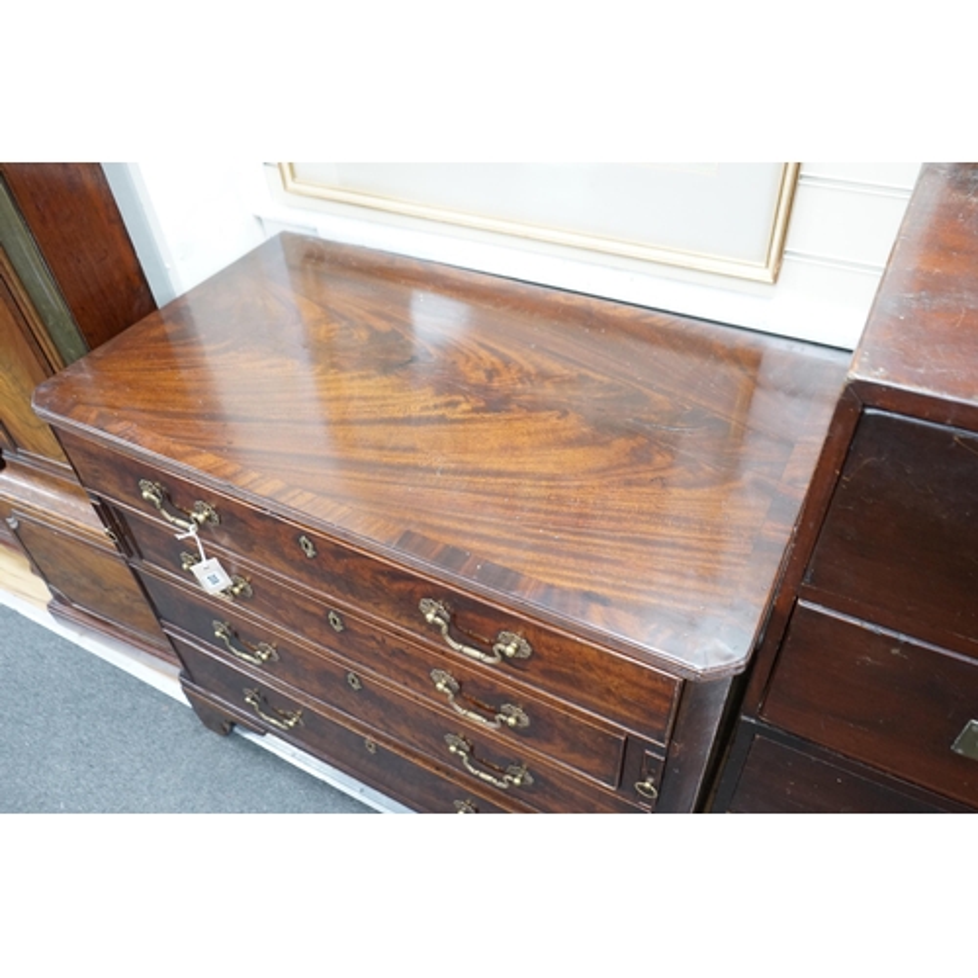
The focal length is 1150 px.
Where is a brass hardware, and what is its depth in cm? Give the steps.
Position in the image: (499, 648)
Edge pixels: (421, 613), (527, 658)
Size in pixels = sqrt((527 - 421)**2 + (658 - 613)**2) = 115 px
Real size ~ 11.8 cm
Depth = focal length * real size / size in pixels = 1150 * 11.8 / 115 = 118.0 cm
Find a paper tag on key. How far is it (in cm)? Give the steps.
Position in the image: (206, 568)
Edge pixels: (186, 533), (220, 591)
Size in pixels = sqrt((220 - 186)**2 + (591 - 533)**2) = 67 px
Real size ~ 8.2 cm
Depth = focal length * real size / size in pixels = 1150 * 8.2 / 67 = 140.7 cm
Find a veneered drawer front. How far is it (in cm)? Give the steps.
Position in the image: (390, 597)
Edge pixels: (67, 444), (671, 709)
Size in pixels = sqrt((671 - 67)**2 + (709 - 444)**2) = 660 px
Real size ~ 70.3 cm
Depth = focal length * real size / size in pixels = 1150 * 70.3 / 660 = 122.5 cm
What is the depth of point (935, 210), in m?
1.052
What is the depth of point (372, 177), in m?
1.538
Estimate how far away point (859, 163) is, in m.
1.231
